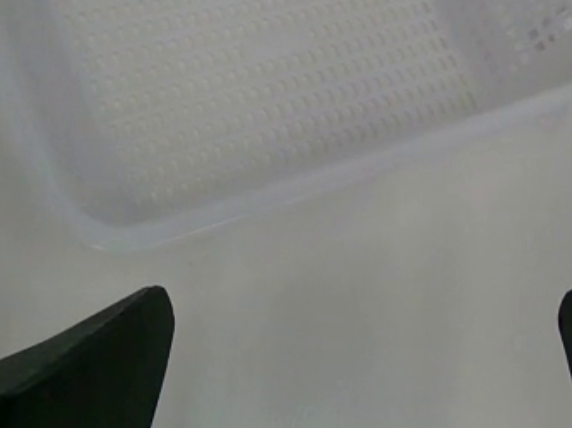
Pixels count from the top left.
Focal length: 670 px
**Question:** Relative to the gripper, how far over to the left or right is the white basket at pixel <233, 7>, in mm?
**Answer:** Left 100 mm.

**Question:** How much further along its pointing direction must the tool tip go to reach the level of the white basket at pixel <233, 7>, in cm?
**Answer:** 32.4 cm.

